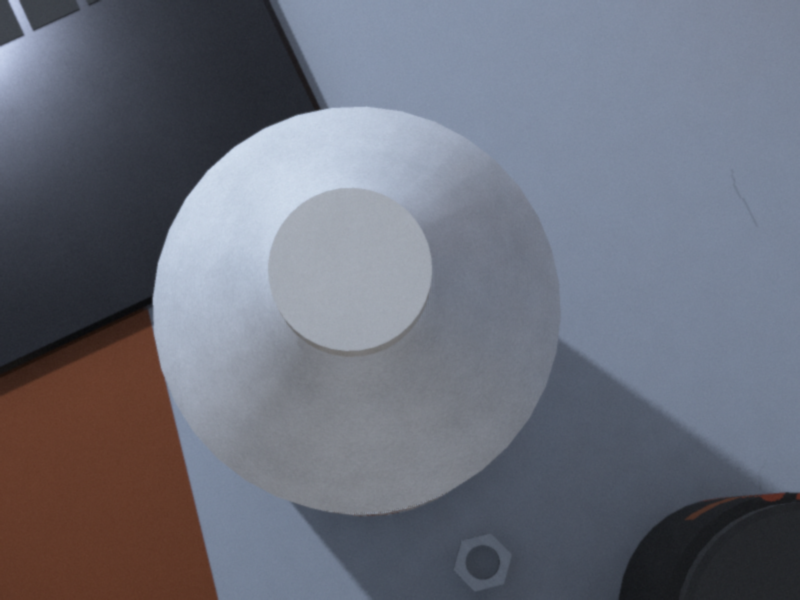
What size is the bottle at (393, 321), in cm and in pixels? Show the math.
Real size ≈ 8.7 cm
Opposite edges: (164, 245), (549, 373)
Apparent size = sqrt((549 - 164)^2 + (373 - 245)^2) = 406 px
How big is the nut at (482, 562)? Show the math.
Real size ≈ 1.8 cm
Opposite edges: (461, 540), (503, 583)
Apparent size = sqrt((503 - 461)^2 + (583 - 540)^2) = 60 px
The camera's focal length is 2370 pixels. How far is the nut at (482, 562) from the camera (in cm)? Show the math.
Distance = focal length * real size / apparent size = 2370 * 1.8 / 60 = 71.1 cm
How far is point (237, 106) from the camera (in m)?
0.738
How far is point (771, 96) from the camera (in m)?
0.751
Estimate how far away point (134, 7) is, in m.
0.740
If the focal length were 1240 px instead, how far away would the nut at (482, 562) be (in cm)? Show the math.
Distance = focal length * real size / apparent size = 1240 * 1.8 / 60 = 37.2 cm
